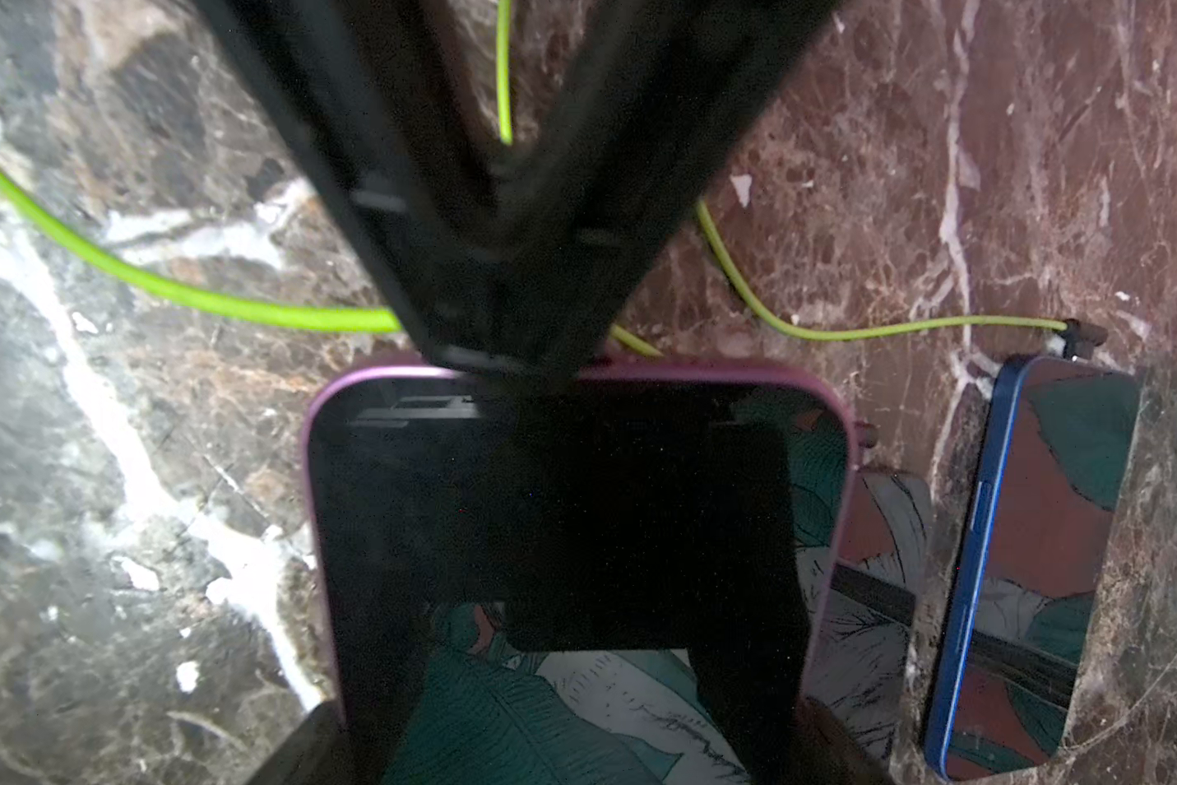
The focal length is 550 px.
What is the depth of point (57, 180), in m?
0.103
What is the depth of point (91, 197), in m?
0.105
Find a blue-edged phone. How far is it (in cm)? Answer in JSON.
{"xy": [1035, 570], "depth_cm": 20.2}
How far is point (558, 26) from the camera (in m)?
0.128
